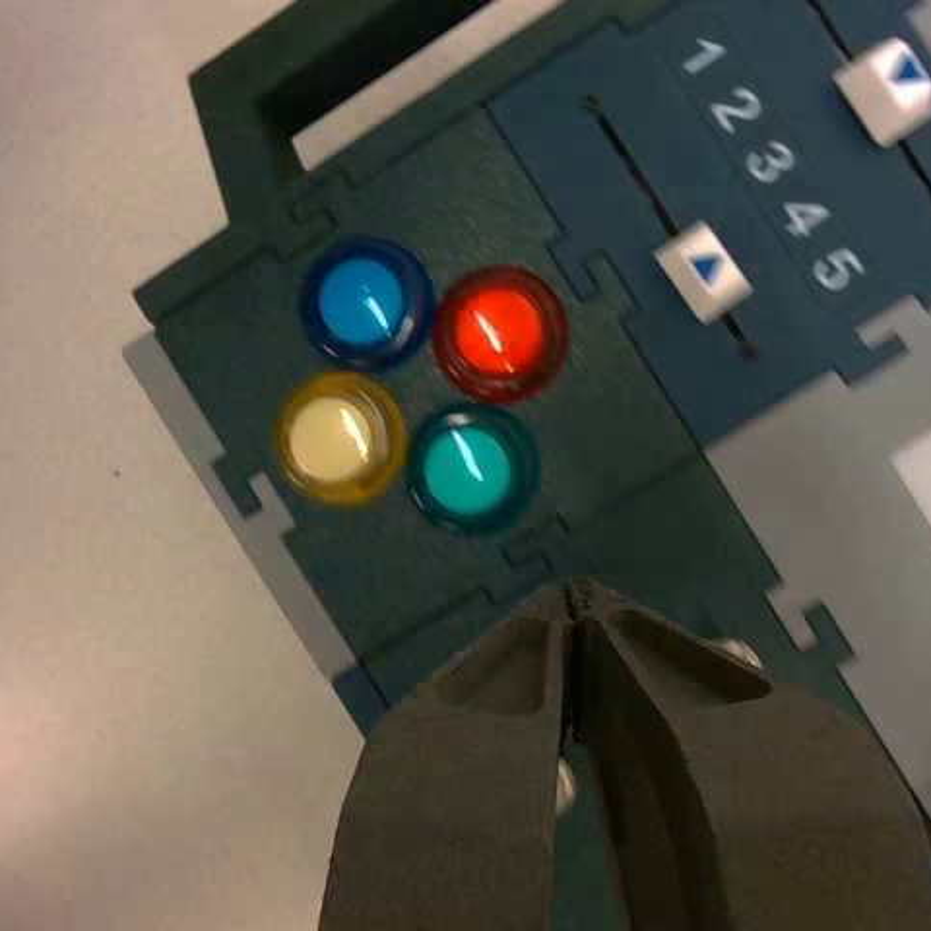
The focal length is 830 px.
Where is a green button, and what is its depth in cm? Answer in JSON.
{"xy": [466, 460], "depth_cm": 19.5}
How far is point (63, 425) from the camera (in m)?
0.30
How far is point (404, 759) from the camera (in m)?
0.08
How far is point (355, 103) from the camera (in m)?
0.24
